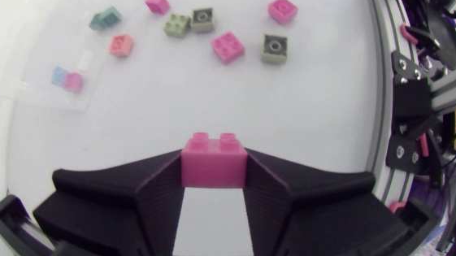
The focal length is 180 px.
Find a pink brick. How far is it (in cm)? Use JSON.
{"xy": [229, 48], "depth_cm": 22.1}
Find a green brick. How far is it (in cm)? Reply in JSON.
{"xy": [176, 26], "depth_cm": 24.3}
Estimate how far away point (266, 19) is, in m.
0.244
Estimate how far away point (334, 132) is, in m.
0.191
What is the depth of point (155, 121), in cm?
23.5
